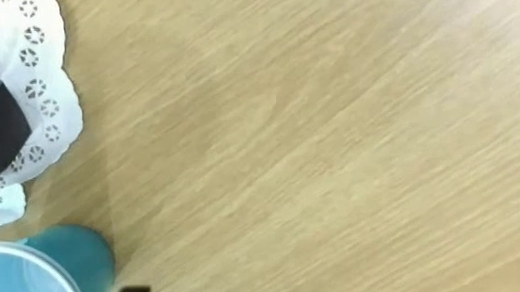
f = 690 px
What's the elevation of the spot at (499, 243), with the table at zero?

0.0 cm

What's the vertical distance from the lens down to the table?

45.5 cm

